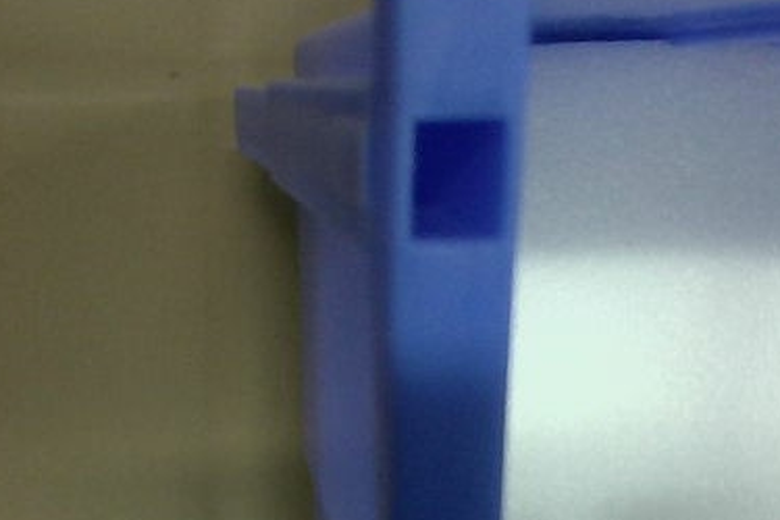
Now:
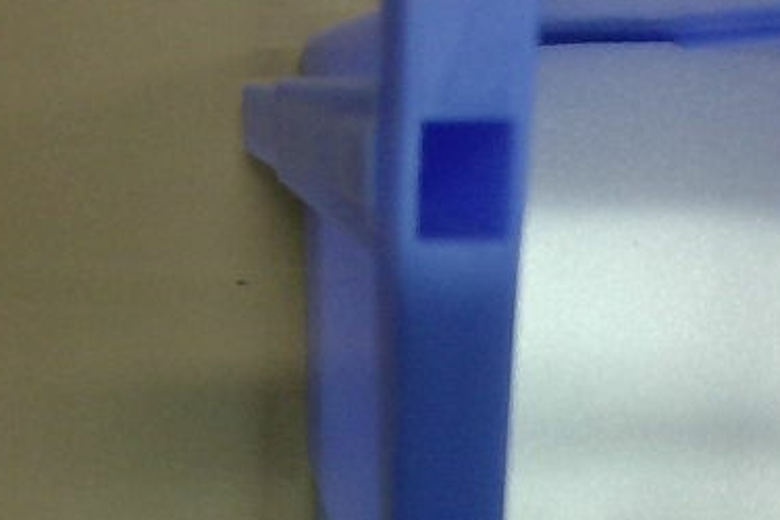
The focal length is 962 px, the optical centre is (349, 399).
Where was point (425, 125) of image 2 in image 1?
moved
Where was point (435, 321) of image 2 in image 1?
moved
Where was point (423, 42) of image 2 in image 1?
moved
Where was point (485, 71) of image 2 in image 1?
moved
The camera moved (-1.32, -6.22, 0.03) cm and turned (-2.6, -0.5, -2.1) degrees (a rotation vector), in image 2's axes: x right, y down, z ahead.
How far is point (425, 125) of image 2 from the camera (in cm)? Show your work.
In image 1: it moved, so can't triangulate
Estimated depth ≈ 8.9 cm
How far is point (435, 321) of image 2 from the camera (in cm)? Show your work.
In image 1: it moved, so can't triangulate
Estimated depth ≈ 9.4 cm
